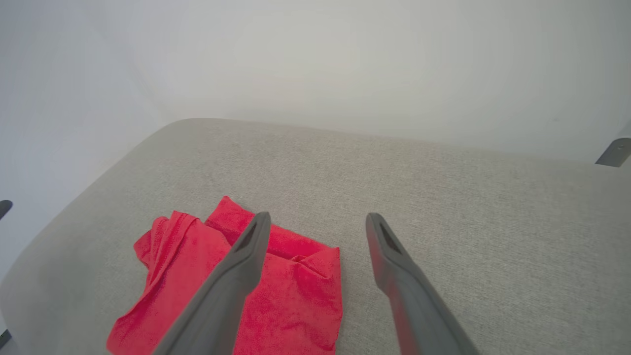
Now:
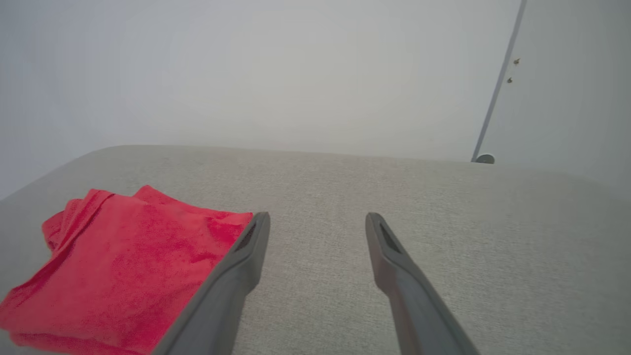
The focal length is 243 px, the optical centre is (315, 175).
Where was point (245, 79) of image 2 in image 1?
[313, 44]
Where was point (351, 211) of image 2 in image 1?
[461, 253]
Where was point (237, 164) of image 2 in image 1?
[311, 163]
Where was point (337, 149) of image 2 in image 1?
[420, 126]
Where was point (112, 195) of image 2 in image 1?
[195, 221]
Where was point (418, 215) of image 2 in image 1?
[555, 269]
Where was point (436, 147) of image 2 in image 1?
[556, 129]
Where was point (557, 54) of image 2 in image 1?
out of view
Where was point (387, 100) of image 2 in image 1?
[499, 68]
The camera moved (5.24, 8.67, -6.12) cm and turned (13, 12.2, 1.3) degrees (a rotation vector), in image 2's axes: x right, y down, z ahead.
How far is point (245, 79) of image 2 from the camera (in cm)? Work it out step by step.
Same point in image 1: (313, 44)
Lens distortion: small
Without the rotation = (313, 44) rotated by (-13, -12.2, -1.3) degrees = (260, 107)
Shift in y = 107 - 79 = 28 px
Pixels from centre = 107 - 175 = -68 px
Depth = (focal length * move down - pixels from centre * move ahead) / shift = (243 * 8.67 - (-68) * (-6.12)) / 28 = (2106.81 - 416.16) / 28 = 1690.65 / 28 = 60.4 cm
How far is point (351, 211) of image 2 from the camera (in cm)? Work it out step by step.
Same point in image 1: (461, 253)
Lens distortion: small
Without the rotation = (461, 253) rotated by (-13, -12.2, -1.3) degrees = (410, 305)
Shift in y = 305 - 211 = 94 px
Pixels from centre = 305 - 175 = 130 px
Depth = (focal length * move down - pixels from centre * move ahead) / shift = (243 * 8.67 - 130 * (-6.12)) / 94 = (2106.81 - (-795.6)) / 94 = 2902.41 / 94 = 30.9 cm
